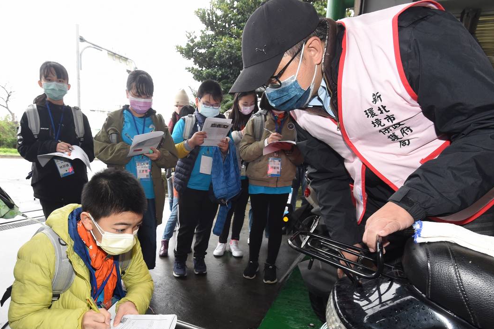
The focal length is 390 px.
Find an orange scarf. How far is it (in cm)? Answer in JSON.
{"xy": [99, 264], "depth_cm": 110.7}
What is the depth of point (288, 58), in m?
0.95
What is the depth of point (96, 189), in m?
1.06
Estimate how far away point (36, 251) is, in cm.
99.4
